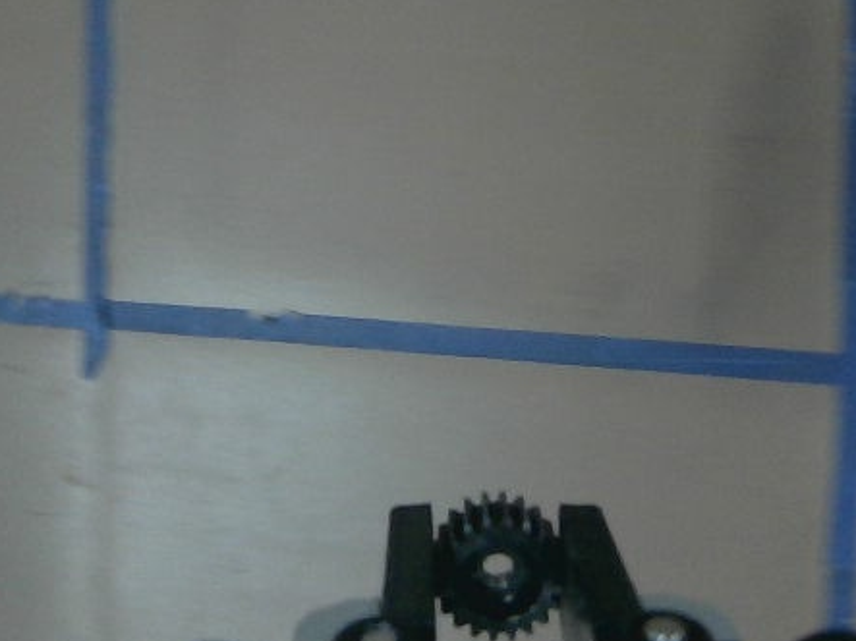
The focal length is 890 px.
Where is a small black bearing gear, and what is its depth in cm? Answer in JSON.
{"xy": [495, 545], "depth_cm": 13.6}
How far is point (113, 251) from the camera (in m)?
0.306
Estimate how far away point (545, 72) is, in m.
0.285
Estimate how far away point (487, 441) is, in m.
0.294
